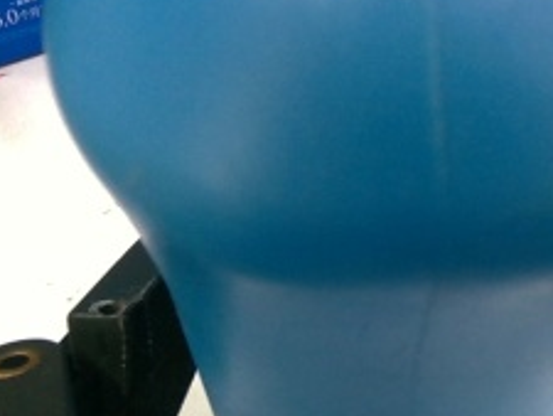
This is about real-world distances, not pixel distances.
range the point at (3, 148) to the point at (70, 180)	6.0cm
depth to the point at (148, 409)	7.6cm
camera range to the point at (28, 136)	32.9cm
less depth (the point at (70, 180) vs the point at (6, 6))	the point at (70, 180)
